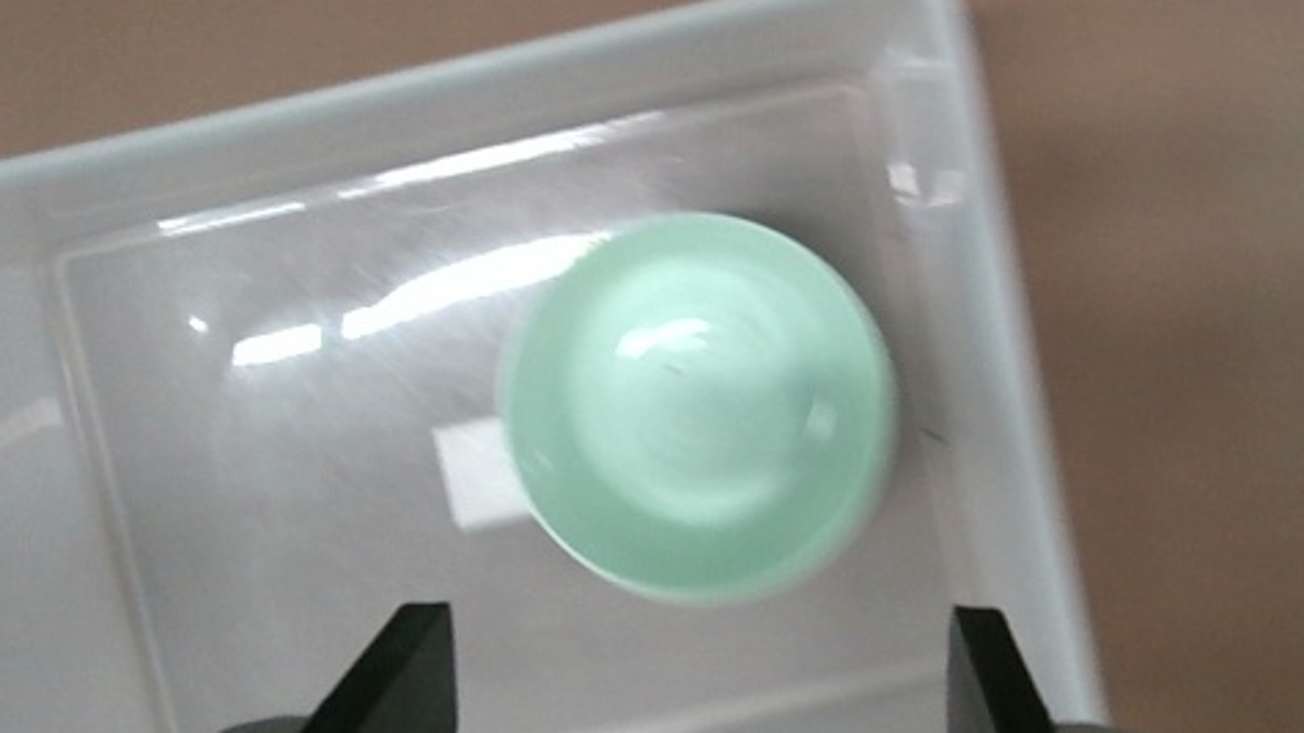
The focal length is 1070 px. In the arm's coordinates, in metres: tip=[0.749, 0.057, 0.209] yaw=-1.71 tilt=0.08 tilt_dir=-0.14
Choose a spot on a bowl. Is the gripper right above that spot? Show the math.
Bowl: pixel (695, 407)
Spot straight below the gripper: (738, 461)
Gap right in the image ≈ -0.015 m
Gap up in the image ≈ 0.019 m
Image right, in the arm's axes = (cos(yaw), sin(yaw)) = (cos(-1.71), sin(-1.71)) = (-0.139, -0.990)
Image up, in the arm's axes = (-sin(yaw), cos(yaw)) = (0.990, -0.139)
Move = gap right × image right + gap up × image up = -0.015 × (-0.139, -0.990) + 0.019 × (0.990, -0.139) = (0.021, 0.012) m
Target = tip + move = (0.749, 0.057) + (0.021, 0.012) = (0.770, 0.069) m
Length of the move = √(0.021² + 0.012²) = 0.024 m
Lined up (within 0.02 m)? 0.024 ≥ 0.02, so no
